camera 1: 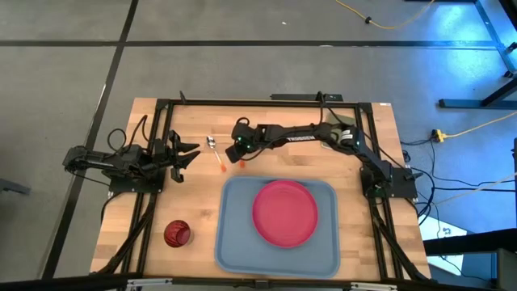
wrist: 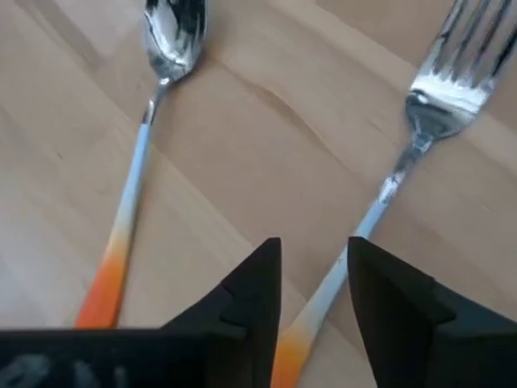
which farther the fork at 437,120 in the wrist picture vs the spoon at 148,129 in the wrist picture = The spoon.
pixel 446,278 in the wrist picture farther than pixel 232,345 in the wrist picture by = 5.7 cm.
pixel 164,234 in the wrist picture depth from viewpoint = 13.9 cm.
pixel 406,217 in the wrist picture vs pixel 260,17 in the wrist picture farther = Pixel 260,17 in the wrist picture.
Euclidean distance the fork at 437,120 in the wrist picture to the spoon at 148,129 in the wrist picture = 11.3 cm.
